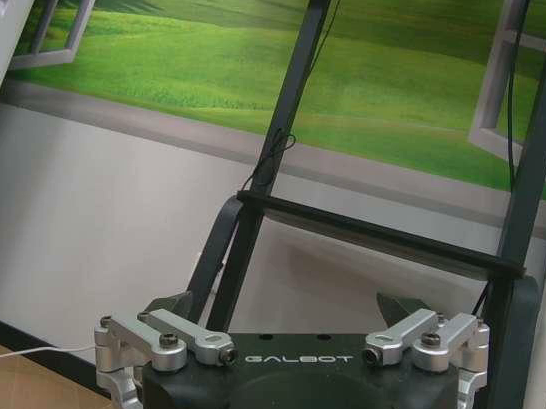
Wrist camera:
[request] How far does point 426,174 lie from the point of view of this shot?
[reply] From where the picture was taken, point 426,174 is about 91.3 centimetres away.
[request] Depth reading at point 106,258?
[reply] Judging by eye, point 106,258 is 106.7 centimetres from the camera.
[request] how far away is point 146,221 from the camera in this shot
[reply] In camera coordinates, point 146,221 has a depth of 105.7 centimetres.
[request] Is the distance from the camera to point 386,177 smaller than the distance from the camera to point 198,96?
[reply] yes
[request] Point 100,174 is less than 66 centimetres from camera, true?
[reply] no
